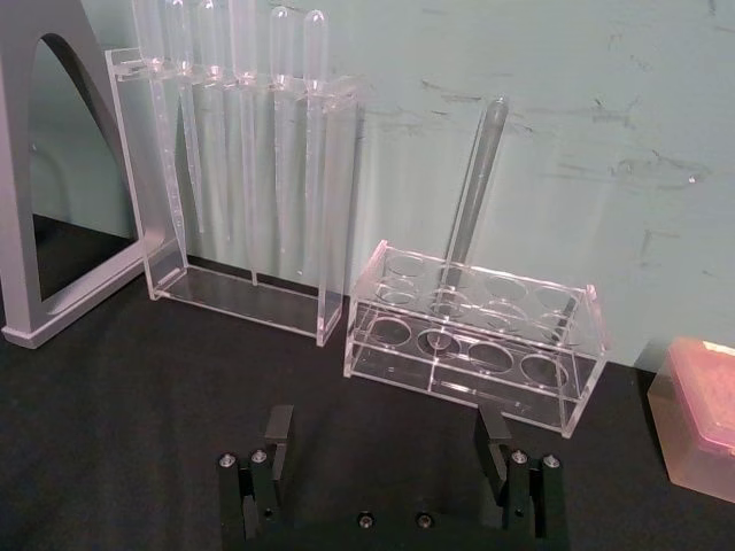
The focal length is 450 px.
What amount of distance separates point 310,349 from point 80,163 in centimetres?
29.6

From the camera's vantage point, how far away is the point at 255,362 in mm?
321

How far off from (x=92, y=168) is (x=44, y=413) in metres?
0.253

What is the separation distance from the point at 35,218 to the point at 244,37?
13.90 inches

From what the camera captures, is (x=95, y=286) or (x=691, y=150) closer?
(x=691, y=150)

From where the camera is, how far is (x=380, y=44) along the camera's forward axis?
0.295 m

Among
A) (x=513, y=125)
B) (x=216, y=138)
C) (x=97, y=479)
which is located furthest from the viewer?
(x=216, y=138)

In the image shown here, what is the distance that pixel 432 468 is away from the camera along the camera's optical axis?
0.859 ft

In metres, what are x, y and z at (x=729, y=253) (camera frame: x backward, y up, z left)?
(-0.292, 0.015, -0.238)

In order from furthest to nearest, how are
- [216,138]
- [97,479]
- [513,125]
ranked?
[216,138]
[513,125]
[97,479]

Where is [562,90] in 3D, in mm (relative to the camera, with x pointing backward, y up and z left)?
(-276, 114, -122)

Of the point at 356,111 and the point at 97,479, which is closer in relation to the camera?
the point at 97,479

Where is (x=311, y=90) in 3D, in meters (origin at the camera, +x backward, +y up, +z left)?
(-0.269, 0.111, 0.031)

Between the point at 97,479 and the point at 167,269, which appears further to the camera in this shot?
the point at 167,269

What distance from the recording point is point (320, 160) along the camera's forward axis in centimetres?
34.3

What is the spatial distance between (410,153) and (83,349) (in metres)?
0.271

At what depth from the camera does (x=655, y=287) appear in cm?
31.8

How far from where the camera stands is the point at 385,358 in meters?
0.329

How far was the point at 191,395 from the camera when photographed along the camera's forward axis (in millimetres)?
290

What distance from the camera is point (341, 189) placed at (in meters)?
0.334

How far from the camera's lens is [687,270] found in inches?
12.04

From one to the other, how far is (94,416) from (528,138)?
1.060 ft

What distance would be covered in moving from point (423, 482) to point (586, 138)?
23.3 cm
